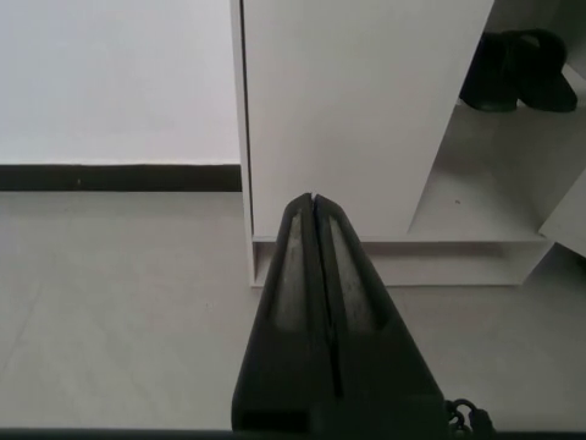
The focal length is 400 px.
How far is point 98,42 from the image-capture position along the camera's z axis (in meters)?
0.641

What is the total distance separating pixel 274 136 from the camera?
46.3cm

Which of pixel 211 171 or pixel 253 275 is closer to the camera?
pixel 253 275

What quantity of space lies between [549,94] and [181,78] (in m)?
0.554

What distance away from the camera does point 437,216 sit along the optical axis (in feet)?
2.179

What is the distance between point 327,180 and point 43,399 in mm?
516

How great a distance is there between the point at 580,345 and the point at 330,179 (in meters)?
0.519

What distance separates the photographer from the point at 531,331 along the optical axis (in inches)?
26.85

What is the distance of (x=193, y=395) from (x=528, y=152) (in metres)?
0.675

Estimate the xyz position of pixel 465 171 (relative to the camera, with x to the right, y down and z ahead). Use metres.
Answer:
(0.314, -0.088, 0.742)

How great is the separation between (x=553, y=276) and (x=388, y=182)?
0.449m

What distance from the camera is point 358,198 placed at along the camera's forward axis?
0.549 metres

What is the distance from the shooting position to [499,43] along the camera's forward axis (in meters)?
0.592

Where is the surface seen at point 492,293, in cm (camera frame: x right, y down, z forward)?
(35.7, 13.2, 72.8)

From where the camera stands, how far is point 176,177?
0.832m

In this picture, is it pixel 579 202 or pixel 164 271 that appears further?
pixel 164 271

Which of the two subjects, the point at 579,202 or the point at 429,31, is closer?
the point at 429,31

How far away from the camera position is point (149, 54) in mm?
659

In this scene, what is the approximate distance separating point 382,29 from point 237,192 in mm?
527

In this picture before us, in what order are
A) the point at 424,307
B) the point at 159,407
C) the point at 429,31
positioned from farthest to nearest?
the point at 424,307
the point at 159,407
the point at 429,31

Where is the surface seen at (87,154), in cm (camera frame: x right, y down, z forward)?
(-40.9, -13.0, 78.8)

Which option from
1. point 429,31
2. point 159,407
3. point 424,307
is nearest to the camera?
point 429,31

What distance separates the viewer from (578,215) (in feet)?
1.936
